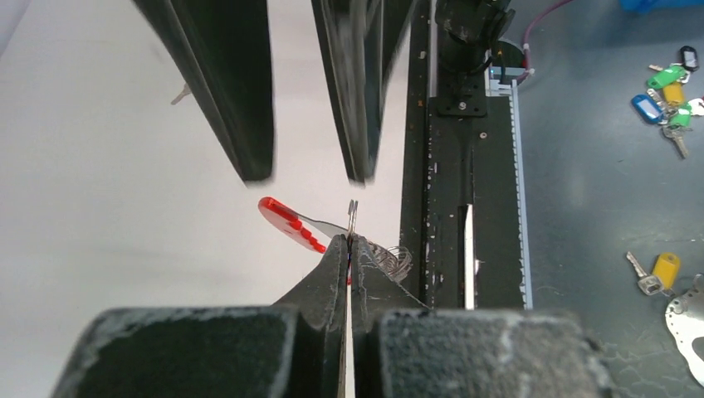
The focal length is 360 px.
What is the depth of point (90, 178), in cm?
52.8
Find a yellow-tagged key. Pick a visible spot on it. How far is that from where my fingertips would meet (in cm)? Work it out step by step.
Where the fingertips would meet: pixel (350, 243), depth ≈ 14.9 cm
Yellow-tagged key: pixel (666, 269), depth ≈ 42.8 cm
Ahead = object depth - fingertip depth = 42.8 - 14.9 = 27.9 cm
Right of the fingertips ≈ 38.0 cm
Down from the fingertips ≈ 6.7 cm
Distance = √(ahead² + right² + down²) = √(27.9² + 38.0² + 6.7²) = 47.6 cm
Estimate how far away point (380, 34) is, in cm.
9.5
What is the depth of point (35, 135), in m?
0.559
